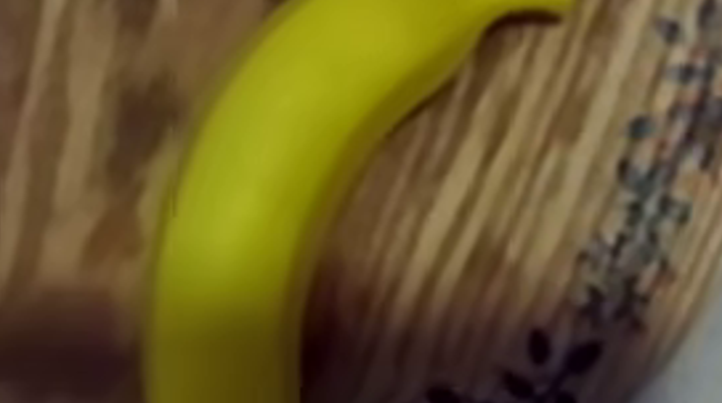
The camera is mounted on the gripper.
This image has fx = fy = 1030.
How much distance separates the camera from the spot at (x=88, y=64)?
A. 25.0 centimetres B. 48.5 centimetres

A

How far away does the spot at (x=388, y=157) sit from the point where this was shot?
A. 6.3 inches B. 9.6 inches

B

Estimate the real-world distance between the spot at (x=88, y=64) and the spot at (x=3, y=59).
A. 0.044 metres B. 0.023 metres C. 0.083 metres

B

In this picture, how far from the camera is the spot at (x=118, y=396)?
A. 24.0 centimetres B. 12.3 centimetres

A

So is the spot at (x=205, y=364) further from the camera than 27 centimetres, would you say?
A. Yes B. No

B

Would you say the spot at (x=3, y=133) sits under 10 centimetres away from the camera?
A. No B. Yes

A

